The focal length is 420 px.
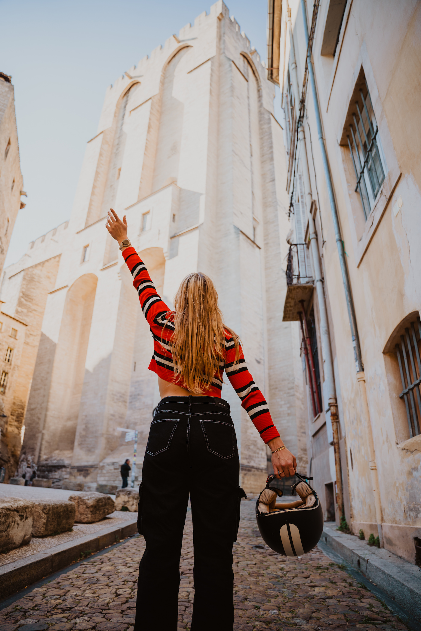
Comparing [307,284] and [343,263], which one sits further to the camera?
[307,284]

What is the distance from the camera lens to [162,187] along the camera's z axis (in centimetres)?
2494

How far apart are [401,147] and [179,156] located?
80.5ft

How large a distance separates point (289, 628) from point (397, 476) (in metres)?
2.19

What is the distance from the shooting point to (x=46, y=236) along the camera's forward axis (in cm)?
3516

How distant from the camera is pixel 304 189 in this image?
9984 millimetres

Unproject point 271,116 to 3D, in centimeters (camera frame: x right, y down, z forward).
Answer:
(422, -1372, 2923)

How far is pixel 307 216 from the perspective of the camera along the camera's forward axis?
9688 mm

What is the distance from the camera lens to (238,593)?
3.16m

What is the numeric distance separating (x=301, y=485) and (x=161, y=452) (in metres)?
0.73

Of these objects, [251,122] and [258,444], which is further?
[251,122]

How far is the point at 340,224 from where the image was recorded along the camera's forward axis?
6.64 m

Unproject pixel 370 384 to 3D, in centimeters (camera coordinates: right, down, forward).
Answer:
(193, 84, 512)

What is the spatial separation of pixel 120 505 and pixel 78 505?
8.21ft

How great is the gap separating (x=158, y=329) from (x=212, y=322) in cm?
26

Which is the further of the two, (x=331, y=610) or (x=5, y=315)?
(x=5, y=315)

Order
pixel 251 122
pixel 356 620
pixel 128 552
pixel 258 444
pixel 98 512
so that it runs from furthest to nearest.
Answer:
pixel 251 122 > pixel 258 444 > pixel 98 512 > pixel 128 552 > pixel 356 620

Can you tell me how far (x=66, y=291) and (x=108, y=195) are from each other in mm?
8440

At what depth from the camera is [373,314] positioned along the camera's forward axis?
194 inches

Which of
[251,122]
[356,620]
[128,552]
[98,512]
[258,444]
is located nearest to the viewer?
[356,620]

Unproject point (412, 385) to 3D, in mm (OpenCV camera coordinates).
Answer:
(1886, 656, 3961)

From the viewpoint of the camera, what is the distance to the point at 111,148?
3119cm

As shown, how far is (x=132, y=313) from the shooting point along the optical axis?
73.4ft
